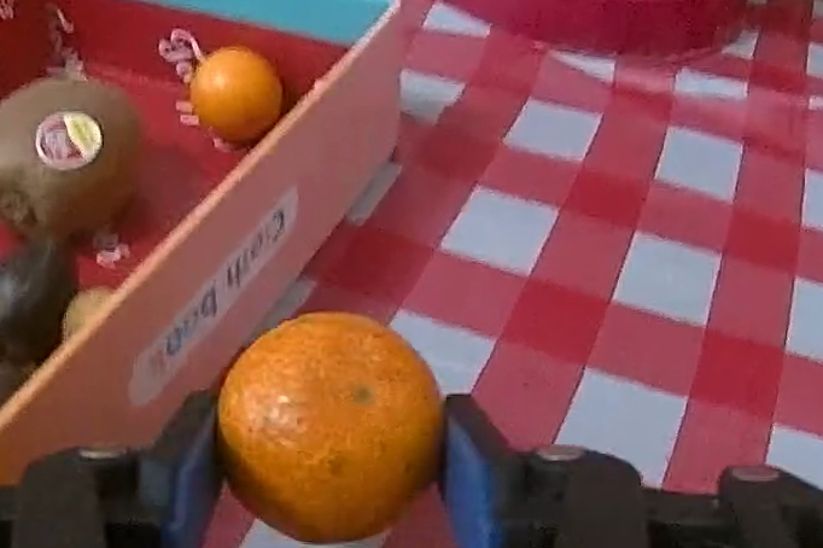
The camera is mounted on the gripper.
If you average the pixel positions of the kiwi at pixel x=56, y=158 and the orange at pixel x=331, y=408, is the result to the left or right of the kiwi?
1: right
2: left
1
If a radar at the camera scanned the scene, which of the kiwi or the orange at pixel x=331, y=408 would give the shorter echo delay?
1: the orange
2: the kiwi
1
Which way does the red fruit box at pixel x=217, y=234 travel if it's shoved inward, toward the photo's middle, left or right?
1: right
2: left
1
If the kiwi were turned to face toward the orange at pixel x=331, y=408, which way would it face in the image, left or right?
1: left
2: right
2
If a printed copy of the photo were rotated by 180 degrees twice, where would the red fruit box at pixel x=217, y=234 be, left or right?
1: right
2: left
2
